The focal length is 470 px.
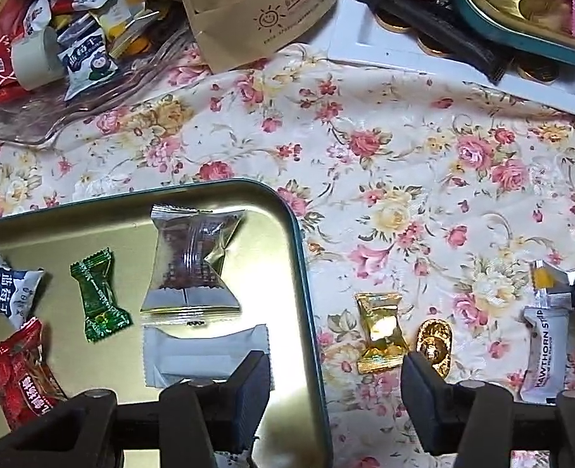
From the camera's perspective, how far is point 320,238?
0.314 m

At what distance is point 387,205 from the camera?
317 mm

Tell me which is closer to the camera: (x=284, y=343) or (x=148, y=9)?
(x=284, y=343)

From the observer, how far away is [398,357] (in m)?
0.277

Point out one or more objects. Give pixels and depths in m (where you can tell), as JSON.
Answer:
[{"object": "white packet", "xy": [199, 356], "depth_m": 0.275}, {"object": "green candy", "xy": [98, 304], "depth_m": 0.294}, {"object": "clear-wrapped brown snack", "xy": [192, 270]}, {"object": "gold packet", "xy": [381, 333], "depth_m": 0.277}, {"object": "hawthorn strip", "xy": [544, 352], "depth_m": 0.261}, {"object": "gold ingot candy", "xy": [434, 342], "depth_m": 0.275}]

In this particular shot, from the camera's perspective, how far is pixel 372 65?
33.4 cm

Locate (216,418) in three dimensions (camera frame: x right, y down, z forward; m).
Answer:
(-0.016, 0.040, 0.098)

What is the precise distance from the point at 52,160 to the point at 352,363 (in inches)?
10.76

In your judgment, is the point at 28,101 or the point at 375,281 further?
the point at 28,101

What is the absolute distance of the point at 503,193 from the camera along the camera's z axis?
1.024 ft

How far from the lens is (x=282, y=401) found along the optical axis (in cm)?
28.0

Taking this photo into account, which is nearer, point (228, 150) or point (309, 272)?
point (309, 272)

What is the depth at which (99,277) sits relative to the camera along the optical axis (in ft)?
0.993

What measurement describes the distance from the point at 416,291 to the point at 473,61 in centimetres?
18.1

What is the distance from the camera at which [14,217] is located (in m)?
0.306

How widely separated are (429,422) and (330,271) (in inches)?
8.21

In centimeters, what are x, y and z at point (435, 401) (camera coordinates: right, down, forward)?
(3.3, 3.8, 9.8)

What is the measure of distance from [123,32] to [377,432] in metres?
0.345
